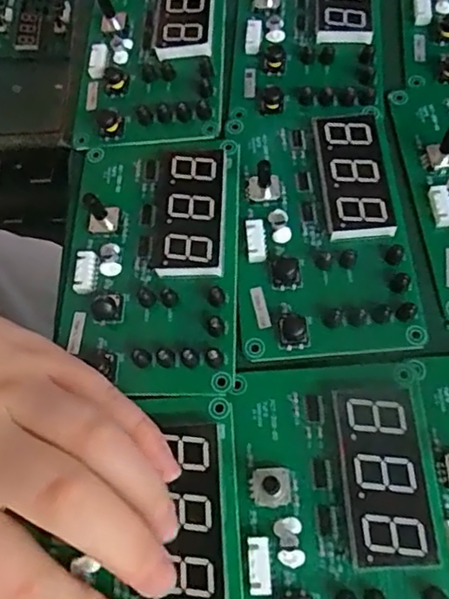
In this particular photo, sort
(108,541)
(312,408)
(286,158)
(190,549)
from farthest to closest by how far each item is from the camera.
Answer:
(286,158)
(312,408)
(190,549)
(108,541)

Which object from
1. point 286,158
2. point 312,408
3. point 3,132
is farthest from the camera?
point 3,132

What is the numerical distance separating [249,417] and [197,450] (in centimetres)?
2.6

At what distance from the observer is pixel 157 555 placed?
0.19 m

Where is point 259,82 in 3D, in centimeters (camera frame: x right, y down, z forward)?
(1.8, -11.3, 29.4)

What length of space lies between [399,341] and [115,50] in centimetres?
20.5

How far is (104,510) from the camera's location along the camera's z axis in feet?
0.57

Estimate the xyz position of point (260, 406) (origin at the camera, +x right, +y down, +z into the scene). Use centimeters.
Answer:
(1.4, 4.1, 23.7)

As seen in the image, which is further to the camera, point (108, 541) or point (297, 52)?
point (297, 52)

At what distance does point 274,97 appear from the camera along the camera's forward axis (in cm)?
28.0

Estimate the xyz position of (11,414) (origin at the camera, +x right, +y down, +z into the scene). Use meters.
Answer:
(-0.069, 0.036, 0.194)

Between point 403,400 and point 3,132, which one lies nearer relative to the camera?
point 403,400

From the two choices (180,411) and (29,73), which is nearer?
(180,411)

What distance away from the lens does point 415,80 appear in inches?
11.54

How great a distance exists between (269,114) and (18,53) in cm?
58.4

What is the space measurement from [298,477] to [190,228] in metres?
0.11

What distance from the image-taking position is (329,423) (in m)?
0.23

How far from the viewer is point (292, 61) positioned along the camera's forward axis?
0.975 ft

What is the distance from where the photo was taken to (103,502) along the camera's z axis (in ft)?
0.57

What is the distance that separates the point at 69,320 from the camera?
25.7 centimetres

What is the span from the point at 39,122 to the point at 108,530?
24.65 inches

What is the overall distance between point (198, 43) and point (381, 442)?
8.07 inches

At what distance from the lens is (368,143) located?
10.46 inches
